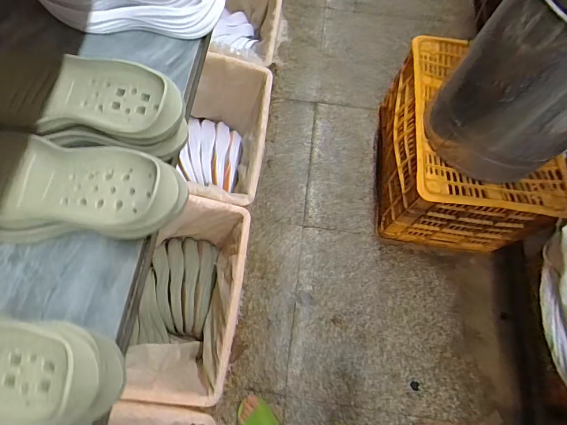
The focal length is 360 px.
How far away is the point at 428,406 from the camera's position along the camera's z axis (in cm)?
127.2

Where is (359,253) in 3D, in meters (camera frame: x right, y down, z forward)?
(0.301, 0.163, 1.466)

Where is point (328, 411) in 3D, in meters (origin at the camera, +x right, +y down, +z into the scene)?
(0.149, 0.675, 1.259)

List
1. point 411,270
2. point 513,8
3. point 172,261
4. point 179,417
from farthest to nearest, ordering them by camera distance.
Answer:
point 411,270 > point 172,261 > point 513,8 > point 179,417

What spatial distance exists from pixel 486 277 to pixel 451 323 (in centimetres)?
23.8

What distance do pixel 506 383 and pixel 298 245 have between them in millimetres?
854

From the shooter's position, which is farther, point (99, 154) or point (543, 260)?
point (543, 260)

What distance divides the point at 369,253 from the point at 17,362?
1292 mm

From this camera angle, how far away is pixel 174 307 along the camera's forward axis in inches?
42.75

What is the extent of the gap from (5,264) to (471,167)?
1.21m

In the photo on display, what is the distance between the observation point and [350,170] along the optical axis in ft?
5.30

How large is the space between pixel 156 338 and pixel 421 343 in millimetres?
929

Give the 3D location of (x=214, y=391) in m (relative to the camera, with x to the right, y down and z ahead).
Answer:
(-0.152, 0.392, 0.797)

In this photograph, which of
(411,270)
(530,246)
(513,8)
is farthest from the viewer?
(411,270)

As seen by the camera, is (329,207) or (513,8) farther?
(329,207)

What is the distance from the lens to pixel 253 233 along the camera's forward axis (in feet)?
4.71

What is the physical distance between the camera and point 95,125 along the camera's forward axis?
0.42m

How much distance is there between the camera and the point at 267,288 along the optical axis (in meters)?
1.38

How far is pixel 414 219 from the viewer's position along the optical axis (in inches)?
50.79

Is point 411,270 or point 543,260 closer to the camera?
point 543,260

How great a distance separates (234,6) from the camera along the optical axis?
146.2 centimetres

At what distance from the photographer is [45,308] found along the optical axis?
1.321 ft

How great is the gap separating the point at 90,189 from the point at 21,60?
26.2cm
